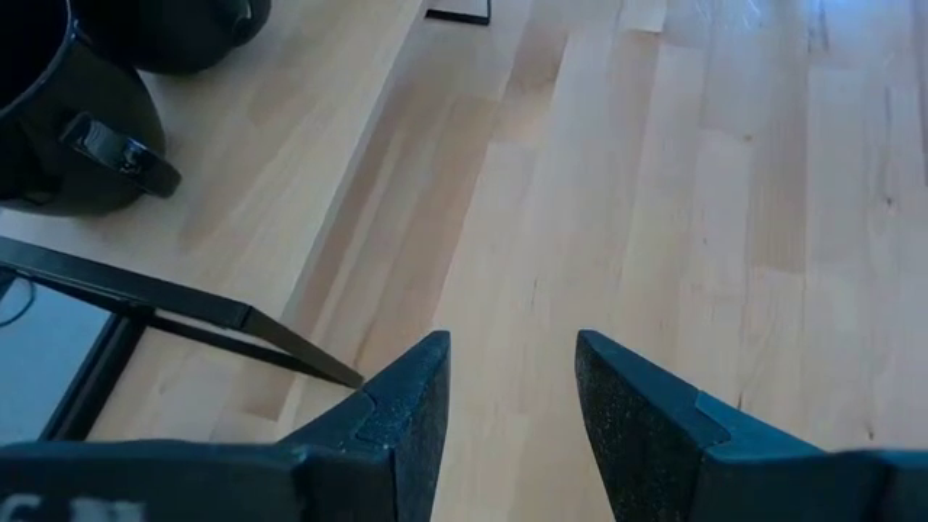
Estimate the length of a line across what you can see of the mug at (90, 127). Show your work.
Actual span ≈ 8.9 cm
Edges: (90, 42), (90, 213)
Span in pixels = 213 - 42 = 171 px
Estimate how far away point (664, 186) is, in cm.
41.9
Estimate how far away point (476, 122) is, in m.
0.463
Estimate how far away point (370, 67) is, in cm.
30.1
